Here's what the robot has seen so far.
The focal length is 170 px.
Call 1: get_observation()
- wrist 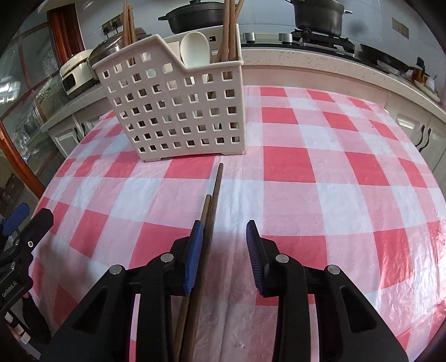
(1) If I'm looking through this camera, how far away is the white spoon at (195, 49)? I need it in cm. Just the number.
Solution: 15.4
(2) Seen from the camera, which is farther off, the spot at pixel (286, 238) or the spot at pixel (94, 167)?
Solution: spot at pixel (94, 167)
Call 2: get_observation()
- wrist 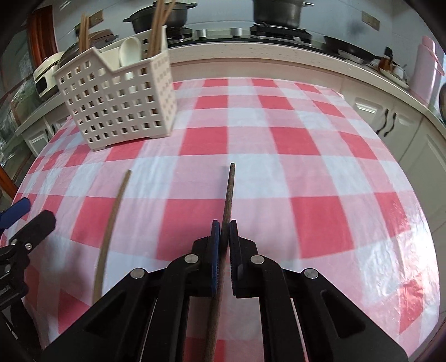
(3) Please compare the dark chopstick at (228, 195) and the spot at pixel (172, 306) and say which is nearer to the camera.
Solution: spot at pixel (172, 306)
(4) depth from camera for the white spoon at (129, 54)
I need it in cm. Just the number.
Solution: 16.2
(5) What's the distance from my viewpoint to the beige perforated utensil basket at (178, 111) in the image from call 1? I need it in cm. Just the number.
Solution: 15.8
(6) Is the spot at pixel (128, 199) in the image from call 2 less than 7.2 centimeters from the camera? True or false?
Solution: False.
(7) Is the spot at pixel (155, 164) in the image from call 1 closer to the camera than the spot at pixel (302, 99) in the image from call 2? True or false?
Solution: True.
